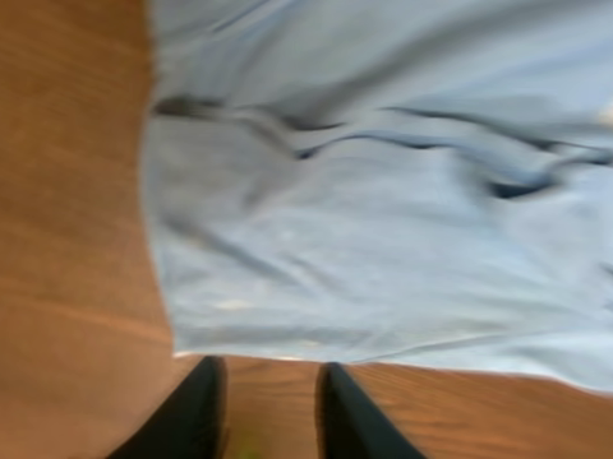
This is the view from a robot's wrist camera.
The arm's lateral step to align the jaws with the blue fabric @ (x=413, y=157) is 6 centimeters to the right.
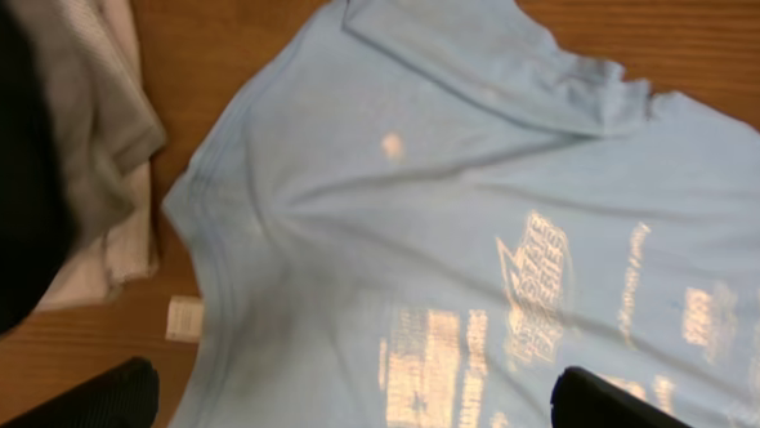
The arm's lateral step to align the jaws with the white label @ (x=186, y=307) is 12 centimeters to the left.
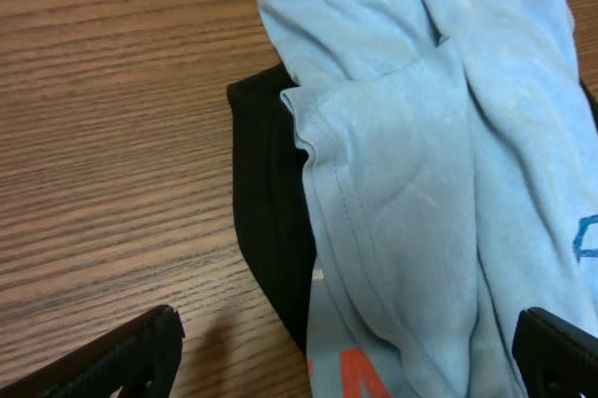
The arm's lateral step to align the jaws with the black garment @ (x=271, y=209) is 3 centimeters to the left.
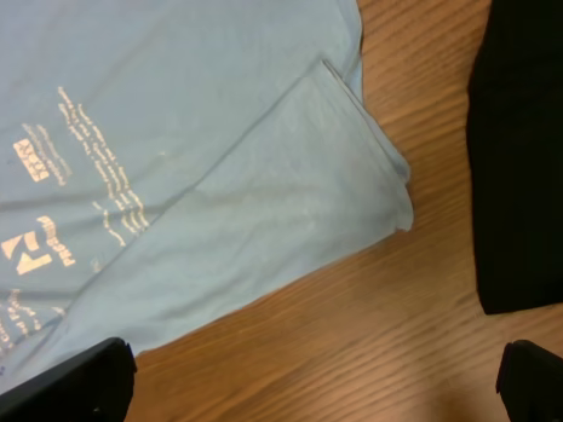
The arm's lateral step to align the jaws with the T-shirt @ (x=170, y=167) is 13 centimeters to the left.
